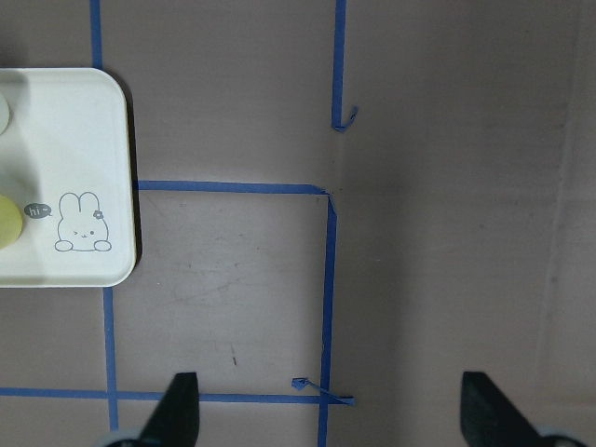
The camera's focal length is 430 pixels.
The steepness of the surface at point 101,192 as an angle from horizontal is 1 degree.
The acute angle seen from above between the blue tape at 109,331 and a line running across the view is 88 degrees.
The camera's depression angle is 80 degrees.
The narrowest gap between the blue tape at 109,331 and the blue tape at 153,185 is 0.114 m.
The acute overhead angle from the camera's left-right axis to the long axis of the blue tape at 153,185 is 2 degrees.
